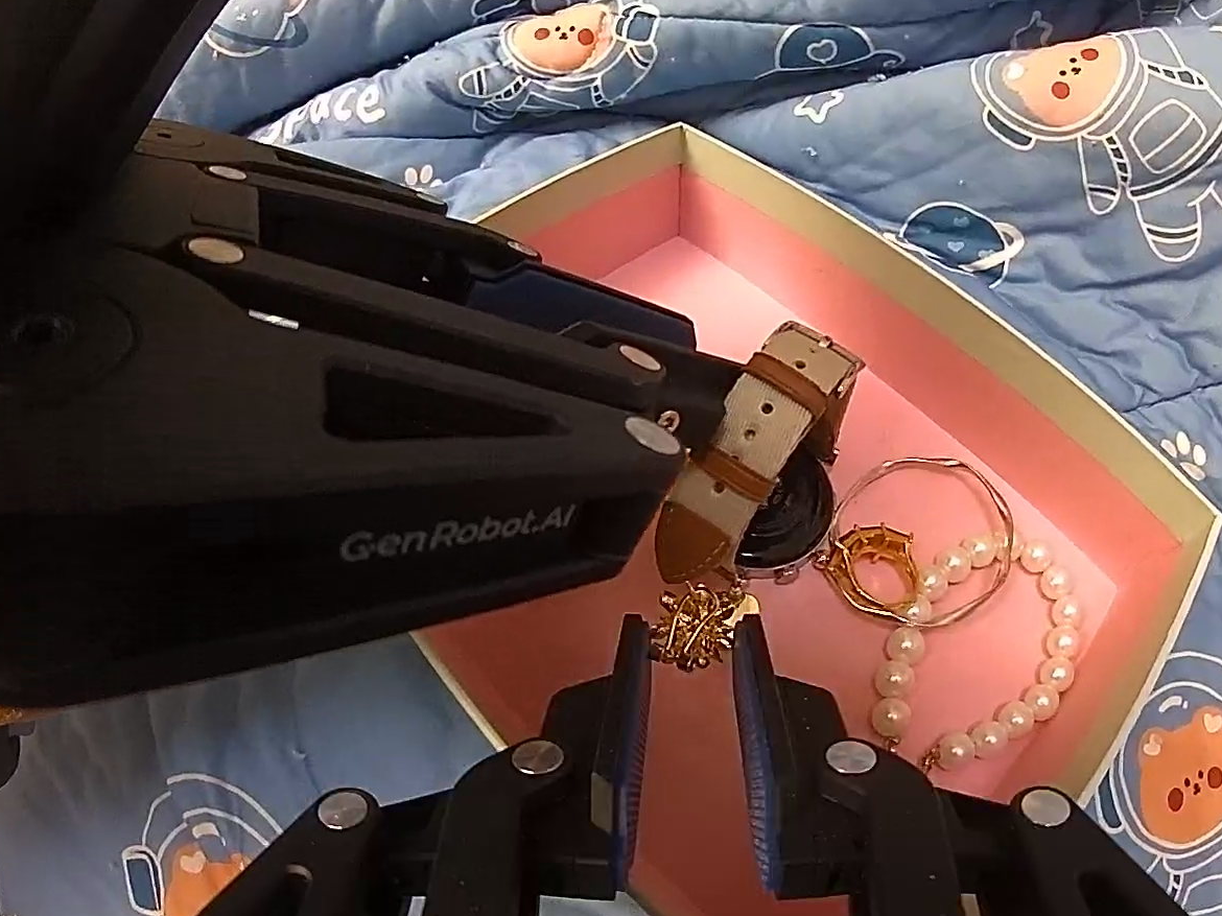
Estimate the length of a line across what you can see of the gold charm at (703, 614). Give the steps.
Physical size ≈ 1.7 cm
Edges: (703, 586), (703, 667)
Size in the image = 667 - 586 = 81 px
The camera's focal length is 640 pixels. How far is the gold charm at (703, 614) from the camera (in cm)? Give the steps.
Distance = focal length × physical size / size in the image = 640 × 1.7 / 81 = 13.4 cm
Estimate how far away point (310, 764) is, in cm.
12.9
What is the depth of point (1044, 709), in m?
0.138
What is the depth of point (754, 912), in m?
0.119
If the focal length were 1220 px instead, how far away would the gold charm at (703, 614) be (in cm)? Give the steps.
Distance = focal length × physical size / size in the image = 1220 × 1.7 / 81 = 25.6 cm
